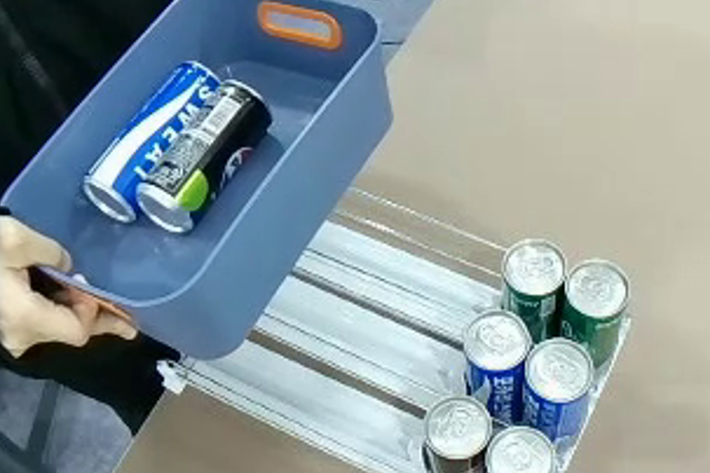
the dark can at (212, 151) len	0.125 m
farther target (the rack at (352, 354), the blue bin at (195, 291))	the rack
